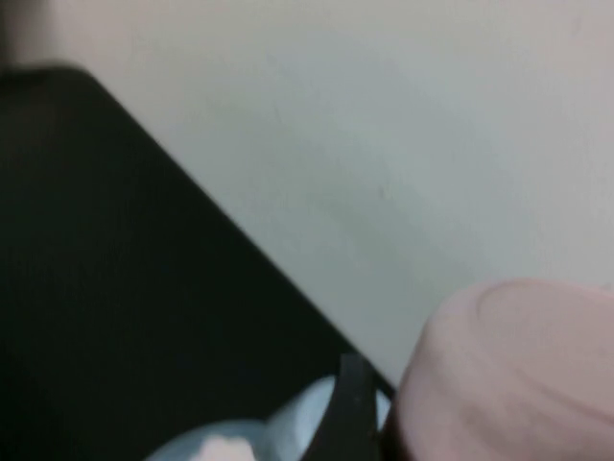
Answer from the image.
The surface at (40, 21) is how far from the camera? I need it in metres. From the viewpoint of this photo, the surface at (40, 21) is 0.650 m away.
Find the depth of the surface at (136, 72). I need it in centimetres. The z-distance from the camera to the surface at (136, 72) is 57.2 cm.
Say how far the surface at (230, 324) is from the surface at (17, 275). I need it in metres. The direct distance between the surface at (230, 324) and the surface at (17, 275) works out to 0.165 m.
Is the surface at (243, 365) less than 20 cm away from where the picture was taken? no
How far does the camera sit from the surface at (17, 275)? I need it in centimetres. The estimated depth of the surface at (17, 275) from the camera is 44.2 cm.
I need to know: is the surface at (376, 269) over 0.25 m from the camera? yes
